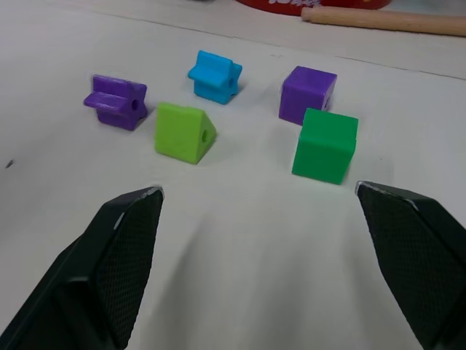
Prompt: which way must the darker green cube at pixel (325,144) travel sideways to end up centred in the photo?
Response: Left.

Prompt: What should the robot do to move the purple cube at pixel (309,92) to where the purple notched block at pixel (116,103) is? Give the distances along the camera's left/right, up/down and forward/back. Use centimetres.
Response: 12.6 cm to the left; 0.5 cm down; 0.7 cm forward.

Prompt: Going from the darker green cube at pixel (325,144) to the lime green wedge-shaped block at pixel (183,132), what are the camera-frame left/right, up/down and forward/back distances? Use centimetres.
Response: 7.8 cm to the left; 0.9 cm up; 2.1 cm forward.

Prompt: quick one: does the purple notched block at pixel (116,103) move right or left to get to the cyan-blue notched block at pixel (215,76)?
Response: Right.

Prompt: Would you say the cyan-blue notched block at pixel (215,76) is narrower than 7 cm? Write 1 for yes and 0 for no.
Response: 1

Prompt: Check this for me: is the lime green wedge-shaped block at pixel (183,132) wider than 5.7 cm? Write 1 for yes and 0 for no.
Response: 0

